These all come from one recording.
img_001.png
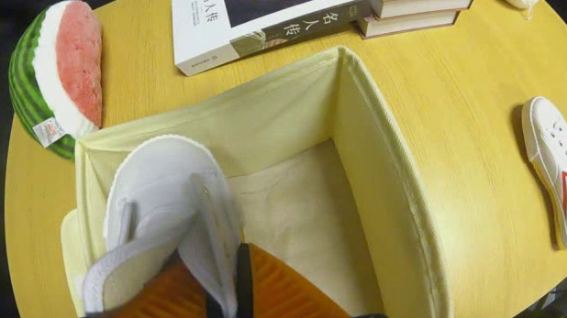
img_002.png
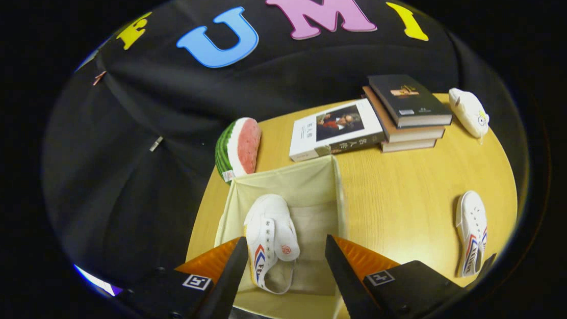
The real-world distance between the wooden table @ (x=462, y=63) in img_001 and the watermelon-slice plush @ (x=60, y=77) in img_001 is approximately 57.6 cm.
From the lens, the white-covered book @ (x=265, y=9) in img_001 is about 33.5 cm away.
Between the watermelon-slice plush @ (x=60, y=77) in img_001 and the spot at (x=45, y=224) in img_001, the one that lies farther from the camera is the spot at (x=45, y=224) in img_001.
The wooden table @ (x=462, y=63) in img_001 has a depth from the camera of 35.9 cm.
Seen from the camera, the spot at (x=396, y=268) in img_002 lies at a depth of 5.9 cm.
